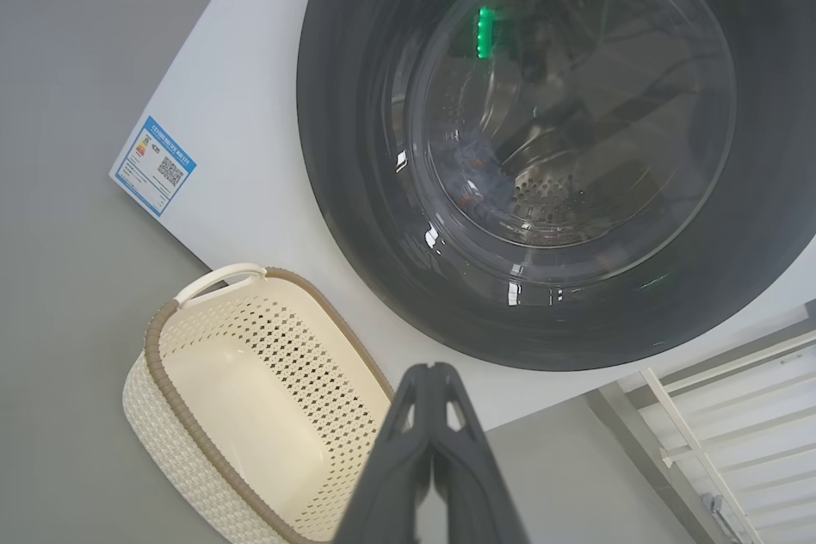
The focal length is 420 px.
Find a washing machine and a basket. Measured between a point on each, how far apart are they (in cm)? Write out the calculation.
Washing machine: at (567, 183), depth: about 45.5 cm
Basket: at (257, 392), depth: about 55.1 cm
Offset in the image plane: about 45.3 cm
Depth offset = 55.1 - 45.5 = 9.6 cm
Distance = sqrt(offset in the image plane^2 + depth offset^2) = sqrt(45.3^2 + 9.6^2) = 46.3 cm
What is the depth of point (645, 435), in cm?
157.4
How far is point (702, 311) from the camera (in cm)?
40.5
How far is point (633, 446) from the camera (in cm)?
153.3
